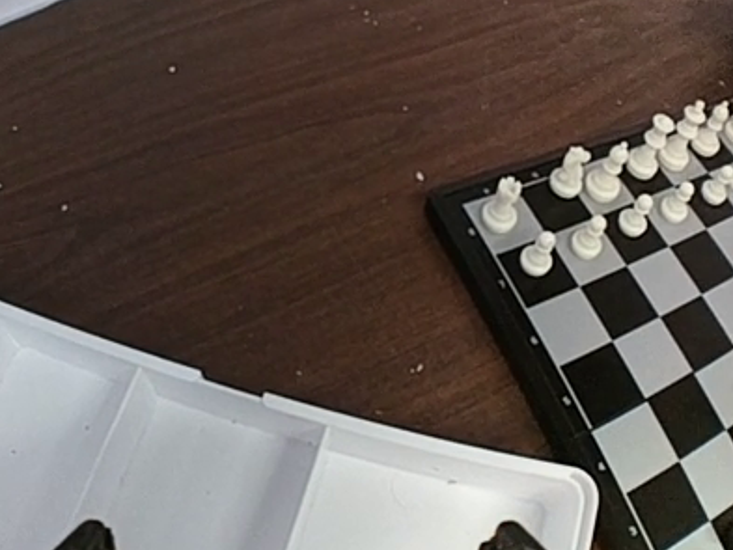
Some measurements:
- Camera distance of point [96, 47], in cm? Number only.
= 39.4
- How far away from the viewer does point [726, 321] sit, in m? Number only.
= 0.289
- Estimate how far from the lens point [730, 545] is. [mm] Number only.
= 230
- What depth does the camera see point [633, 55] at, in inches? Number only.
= 16.5
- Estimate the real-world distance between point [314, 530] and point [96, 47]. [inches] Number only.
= 13.7
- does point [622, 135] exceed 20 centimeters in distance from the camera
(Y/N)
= Y
